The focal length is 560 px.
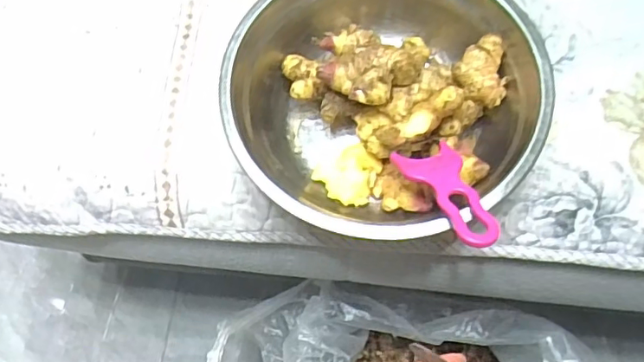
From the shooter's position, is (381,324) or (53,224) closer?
(53,224)

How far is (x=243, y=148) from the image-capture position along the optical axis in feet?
1.218

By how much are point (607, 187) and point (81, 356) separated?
0.709 m

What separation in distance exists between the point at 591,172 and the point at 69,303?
0.724m

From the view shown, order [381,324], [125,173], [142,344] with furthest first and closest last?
1. [142,344]
2. [381,324]
3. [125,173]

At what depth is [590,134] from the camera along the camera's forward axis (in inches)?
16.71

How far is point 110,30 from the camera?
0.485 metres

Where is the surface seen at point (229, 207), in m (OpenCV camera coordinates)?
(-0.072, 0.021, 0.434)

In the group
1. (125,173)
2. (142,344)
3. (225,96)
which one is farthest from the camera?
(142,344)

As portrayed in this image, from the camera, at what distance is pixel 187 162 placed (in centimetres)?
43.5

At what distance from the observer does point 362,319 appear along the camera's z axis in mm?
573

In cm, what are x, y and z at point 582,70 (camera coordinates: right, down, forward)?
(20.8, -8.8, 44.7)

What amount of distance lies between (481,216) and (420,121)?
0.078 metres

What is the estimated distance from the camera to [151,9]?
49.3cm

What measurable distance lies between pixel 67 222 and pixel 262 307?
232 millimetres

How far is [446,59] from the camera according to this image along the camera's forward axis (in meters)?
0.437

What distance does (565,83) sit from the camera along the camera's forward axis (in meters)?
0.444

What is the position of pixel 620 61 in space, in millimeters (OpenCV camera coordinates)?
(240, -96, 449)

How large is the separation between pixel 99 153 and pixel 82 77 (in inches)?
2.85

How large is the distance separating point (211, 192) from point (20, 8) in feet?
0.833

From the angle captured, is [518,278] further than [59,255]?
No

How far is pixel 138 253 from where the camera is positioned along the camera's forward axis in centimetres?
50.7

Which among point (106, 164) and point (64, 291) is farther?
point (64, 291)
